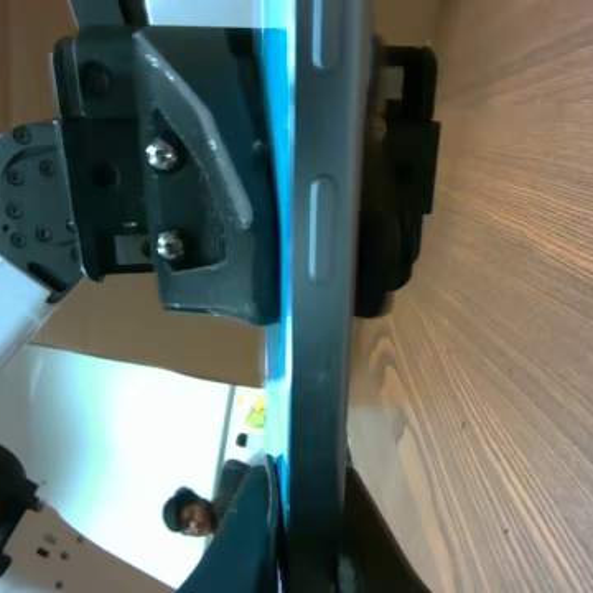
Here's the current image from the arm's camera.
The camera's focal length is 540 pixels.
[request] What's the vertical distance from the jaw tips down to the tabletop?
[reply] The tips are 16.8 cm up.
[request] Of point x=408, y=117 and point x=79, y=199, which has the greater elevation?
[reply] It's point x=79, y=199.
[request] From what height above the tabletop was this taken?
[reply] The camera is at 18.3 cm.
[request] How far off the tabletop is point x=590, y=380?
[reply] It's 0.0 cm up.
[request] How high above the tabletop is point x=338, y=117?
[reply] Its height is 17.8 cm.
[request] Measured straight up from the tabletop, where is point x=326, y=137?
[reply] Its height is 17.8 cm.
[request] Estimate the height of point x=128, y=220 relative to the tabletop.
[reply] Its height is 22.2 cm.
